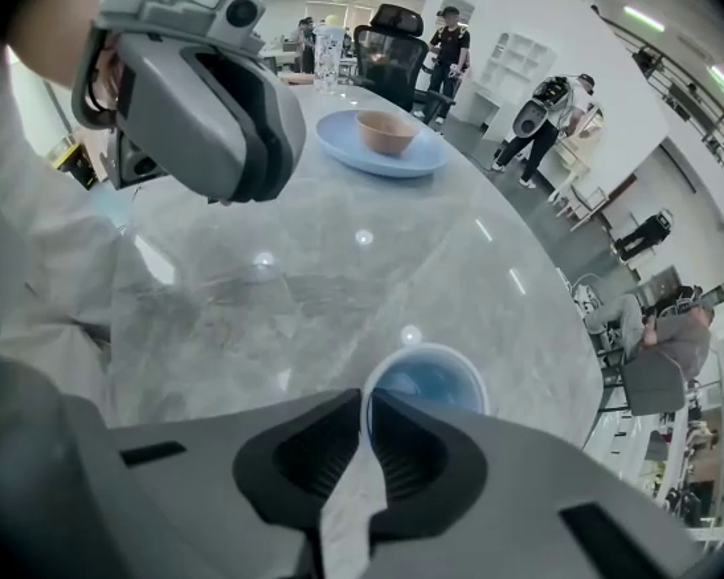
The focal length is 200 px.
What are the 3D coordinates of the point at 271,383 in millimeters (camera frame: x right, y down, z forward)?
(-79, 82, 158)

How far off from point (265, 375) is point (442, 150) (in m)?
0.458

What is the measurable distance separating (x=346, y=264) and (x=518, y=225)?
34.9 centimetres

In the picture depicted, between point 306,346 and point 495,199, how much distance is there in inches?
17.08

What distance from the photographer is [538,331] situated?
8.77 inches

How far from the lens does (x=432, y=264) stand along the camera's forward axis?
238 millimetres

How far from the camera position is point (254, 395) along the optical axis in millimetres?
151

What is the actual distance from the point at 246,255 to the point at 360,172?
0.710 feet

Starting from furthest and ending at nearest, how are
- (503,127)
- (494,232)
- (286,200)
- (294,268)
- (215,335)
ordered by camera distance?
(503,127) → (494,232) → (286,200) → (294,268) → (215,335)

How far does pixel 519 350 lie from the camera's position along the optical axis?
8.14 inches

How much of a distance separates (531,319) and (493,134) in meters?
3.977

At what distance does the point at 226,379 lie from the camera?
0.497 feet

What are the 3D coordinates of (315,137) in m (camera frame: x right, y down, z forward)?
(-0.094, -0.302, 0.336)

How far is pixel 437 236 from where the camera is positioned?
261mm

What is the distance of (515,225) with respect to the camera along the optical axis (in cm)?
31.5

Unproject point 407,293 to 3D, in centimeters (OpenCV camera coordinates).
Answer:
(4.9, 0.4, 21.6)

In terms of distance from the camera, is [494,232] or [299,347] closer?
[299,347]

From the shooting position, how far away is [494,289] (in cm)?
23.9

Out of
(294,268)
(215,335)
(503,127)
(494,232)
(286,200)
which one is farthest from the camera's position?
(503,127)

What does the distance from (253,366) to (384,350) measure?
12.2cm

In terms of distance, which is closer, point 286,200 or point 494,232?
point 286,200

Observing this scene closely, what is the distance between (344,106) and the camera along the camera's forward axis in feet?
1.440

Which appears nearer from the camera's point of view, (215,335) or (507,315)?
(215,335)
